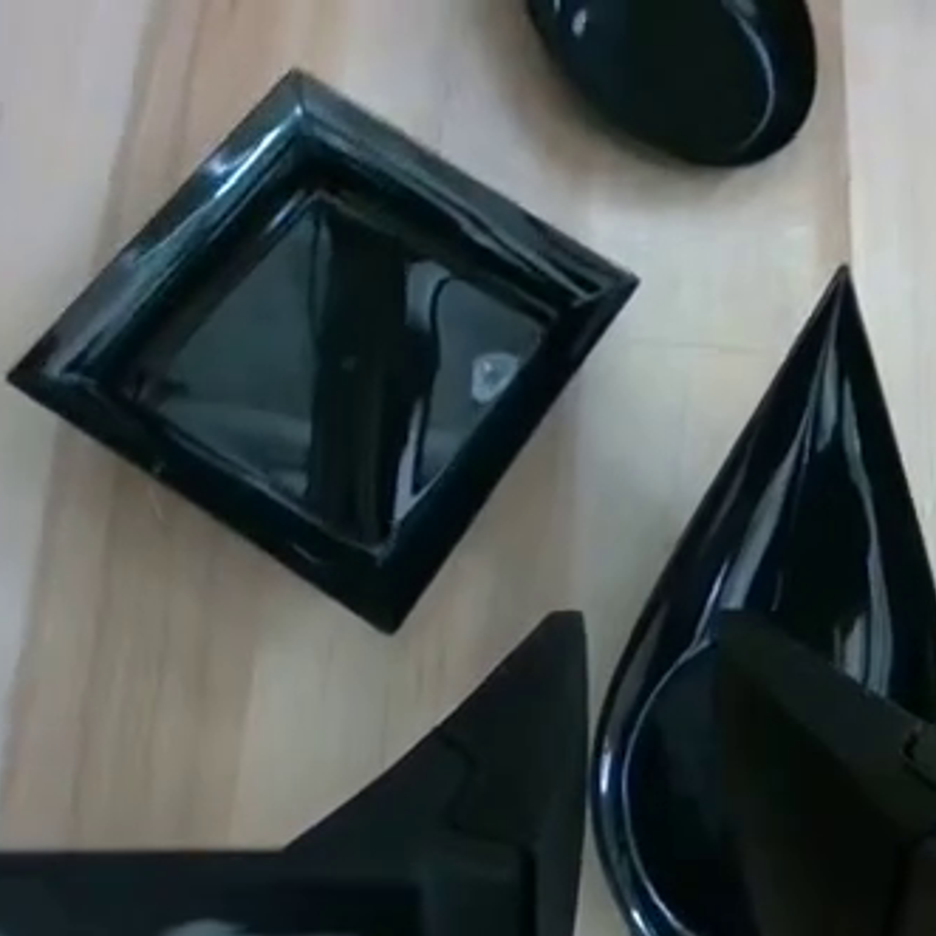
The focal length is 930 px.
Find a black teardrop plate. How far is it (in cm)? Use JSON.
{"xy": [801, 547], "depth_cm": 12.3}
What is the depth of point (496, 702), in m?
0.08
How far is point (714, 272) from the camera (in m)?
0.15
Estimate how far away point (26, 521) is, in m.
0.13
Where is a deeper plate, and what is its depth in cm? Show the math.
Location: (318, 352)
Endpoints: (155, 218), (513, 457)
Size in pixels = √((513 - 155)² + (457 - 218)²) = 430 px
Actual size ≈ 6.3 cm
Depth = focal length × actual size / size in pixels = 930 × 6.3 / 430 = 13.6 cm
